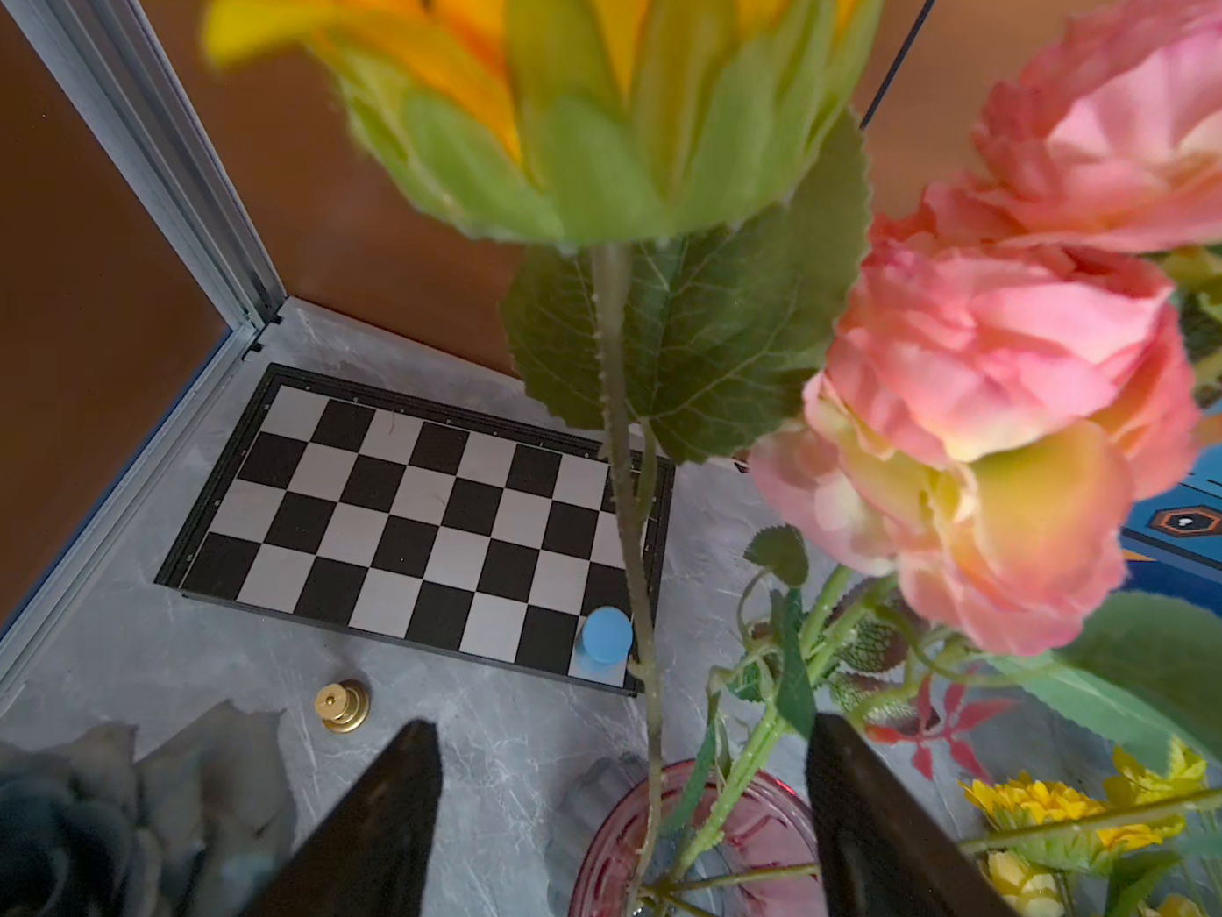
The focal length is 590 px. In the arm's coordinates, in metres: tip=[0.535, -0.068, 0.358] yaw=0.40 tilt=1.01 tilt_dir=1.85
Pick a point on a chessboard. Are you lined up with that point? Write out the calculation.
Chessboard: pixel (397, 517)
Where the gripper would land if lowered straight down: (534, 772)
Offset right in the image ≈ -0.106 m
Offset up in the image ≈ 0.144 m
Image right, in the arm's axes = (cos(yaw), sin(yaw)) = (cos(0.40), sin(0.40)) = (0.921, 0.389)
Image up, in the arm's axes = (-sin(yaw), cos(yaw)) = (-0.389, 0.921)
Move = offset right · image right + offset up · image up = -0.106 · (0.921, 0.389) + 0.144 · (-0.389, 0.921) = (-0.154, 0.091) m
Target = tip + move = (0.535, -0.068) + (-0.154, 0.091) = (0.381, 0.023) m
Length of the move = √((-0.154)² + 0.091²) = 0.179 m
Lined up (within 0.02 m)? 0.179 ≥ 0.02, so no
